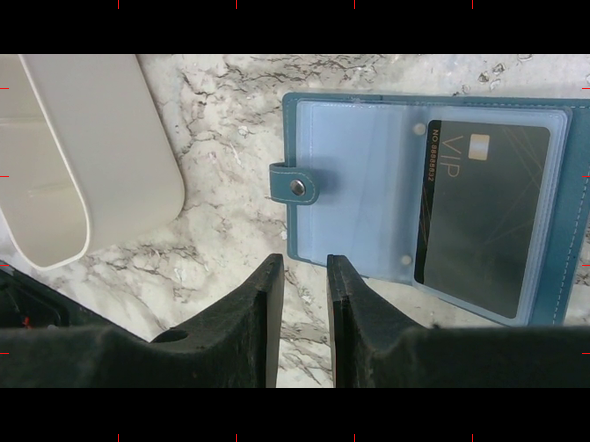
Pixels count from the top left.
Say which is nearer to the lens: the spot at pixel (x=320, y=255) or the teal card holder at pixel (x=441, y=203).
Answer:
the teal card holder at pixel (x=441, y=203)
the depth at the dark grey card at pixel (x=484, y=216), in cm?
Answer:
16.5cm
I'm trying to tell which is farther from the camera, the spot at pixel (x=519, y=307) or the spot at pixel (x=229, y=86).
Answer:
the spot at pixel (x=229, y=86)
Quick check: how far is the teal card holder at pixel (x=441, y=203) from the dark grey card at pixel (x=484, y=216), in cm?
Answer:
2.2cm
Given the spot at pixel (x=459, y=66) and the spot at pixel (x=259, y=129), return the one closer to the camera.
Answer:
the spot at pixel (x=459, y=66)
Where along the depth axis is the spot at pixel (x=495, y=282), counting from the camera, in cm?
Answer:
16.8cm
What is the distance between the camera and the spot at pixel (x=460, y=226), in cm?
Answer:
17.6cm
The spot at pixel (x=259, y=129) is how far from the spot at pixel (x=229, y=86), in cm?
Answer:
3.5cm
